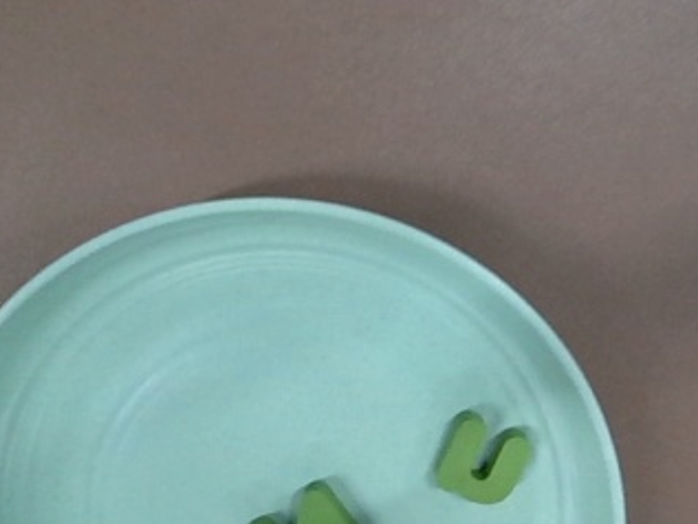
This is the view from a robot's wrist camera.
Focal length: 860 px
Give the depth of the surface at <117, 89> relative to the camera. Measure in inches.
About 10 inches.
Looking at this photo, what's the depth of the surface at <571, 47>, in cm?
About 24 centimetres.
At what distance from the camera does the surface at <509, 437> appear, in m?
About 0.25 metres.
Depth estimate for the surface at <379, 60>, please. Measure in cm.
About 25 centimetres.
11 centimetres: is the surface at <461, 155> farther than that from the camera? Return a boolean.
True
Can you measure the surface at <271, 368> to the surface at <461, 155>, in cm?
About 8 centimetres.
